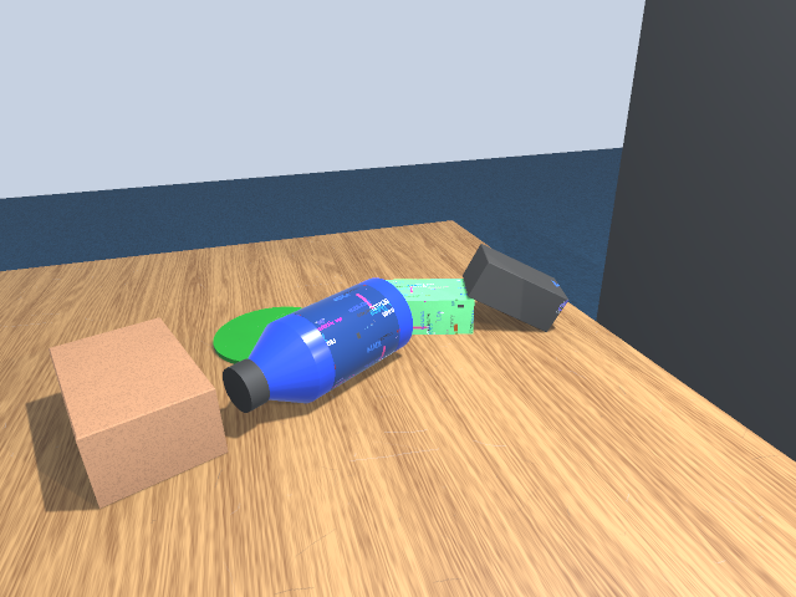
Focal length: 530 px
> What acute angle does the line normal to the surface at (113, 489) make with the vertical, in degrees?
90
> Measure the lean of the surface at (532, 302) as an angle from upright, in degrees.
0
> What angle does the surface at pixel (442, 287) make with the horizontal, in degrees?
0
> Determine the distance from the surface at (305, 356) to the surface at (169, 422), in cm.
8
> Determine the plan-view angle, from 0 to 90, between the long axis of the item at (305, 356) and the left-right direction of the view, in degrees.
49
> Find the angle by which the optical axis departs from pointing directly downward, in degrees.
65
